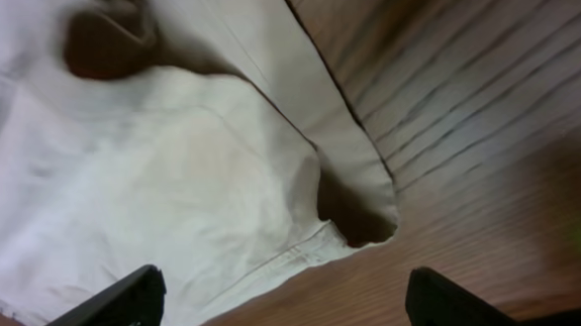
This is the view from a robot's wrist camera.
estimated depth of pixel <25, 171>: 0.222m
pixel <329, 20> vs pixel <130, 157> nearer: Pixel <329, 20>
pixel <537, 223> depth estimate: 0.154m
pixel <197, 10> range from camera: 0.127m
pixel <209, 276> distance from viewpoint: 0.245m
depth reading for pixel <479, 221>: 0.161m
